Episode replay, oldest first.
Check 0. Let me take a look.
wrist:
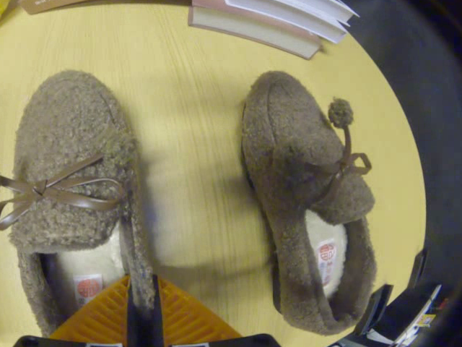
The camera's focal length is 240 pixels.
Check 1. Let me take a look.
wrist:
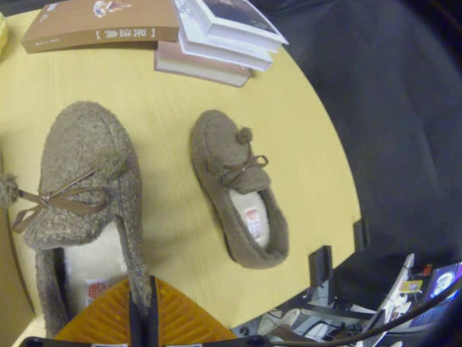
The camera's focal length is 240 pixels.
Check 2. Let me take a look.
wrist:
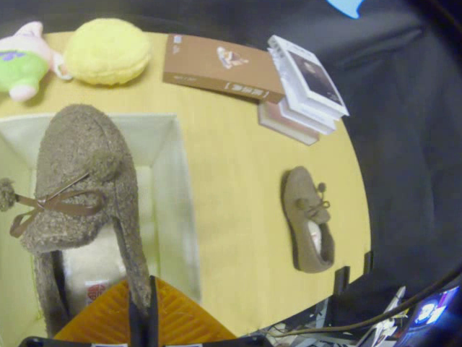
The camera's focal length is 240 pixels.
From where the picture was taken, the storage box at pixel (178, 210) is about 0.223 m away.
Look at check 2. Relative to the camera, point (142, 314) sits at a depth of 0.089 m.
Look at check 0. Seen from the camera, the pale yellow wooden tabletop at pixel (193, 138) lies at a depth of 0.197 m.
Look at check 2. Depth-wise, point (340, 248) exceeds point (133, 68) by 0.193 m.
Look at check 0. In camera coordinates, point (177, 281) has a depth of 0.165 m.
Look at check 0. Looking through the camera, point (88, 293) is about 0.111 m away.
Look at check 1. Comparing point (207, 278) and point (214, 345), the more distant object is point (207, 278).
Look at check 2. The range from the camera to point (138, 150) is 0.292 m.
